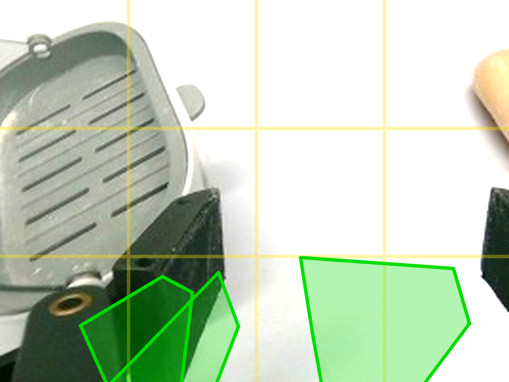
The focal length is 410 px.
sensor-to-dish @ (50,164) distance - 17.4 centimeters
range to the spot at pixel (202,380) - 14.9 centimeters
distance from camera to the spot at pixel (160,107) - 15.2 centimeters
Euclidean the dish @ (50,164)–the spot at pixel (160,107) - 5.5 centimeters
